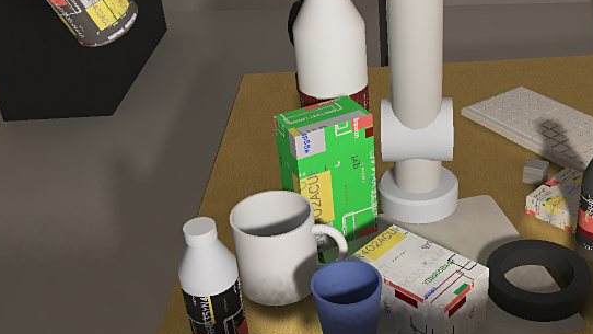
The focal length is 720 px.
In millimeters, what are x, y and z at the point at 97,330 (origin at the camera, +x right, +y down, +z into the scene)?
(-457, 376, 1696)

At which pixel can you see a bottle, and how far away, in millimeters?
(212, 295), 682 millimeters

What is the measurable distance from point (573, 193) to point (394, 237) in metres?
0.266

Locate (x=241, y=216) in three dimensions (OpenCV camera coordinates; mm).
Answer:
(-62, 55, 813)

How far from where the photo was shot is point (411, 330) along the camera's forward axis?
712 mm

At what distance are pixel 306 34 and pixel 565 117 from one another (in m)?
0.455

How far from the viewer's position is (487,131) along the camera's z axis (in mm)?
1081

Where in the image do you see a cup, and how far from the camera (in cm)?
[352,320], 66.1 cm

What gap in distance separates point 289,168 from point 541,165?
34.9 centimetres

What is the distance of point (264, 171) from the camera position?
1.045 meters

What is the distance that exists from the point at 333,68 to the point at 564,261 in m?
0.343

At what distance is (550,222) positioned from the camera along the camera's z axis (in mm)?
867

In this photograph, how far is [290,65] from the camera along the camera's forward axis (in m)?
2.951

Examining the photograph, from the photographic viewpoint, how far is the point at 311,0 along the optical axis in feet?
2.759

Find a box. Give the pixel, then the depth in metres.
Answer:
(427, 290), 0.686 metres

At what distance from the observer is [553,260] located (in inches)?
31.06

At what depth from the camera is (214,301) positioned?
2.252ft
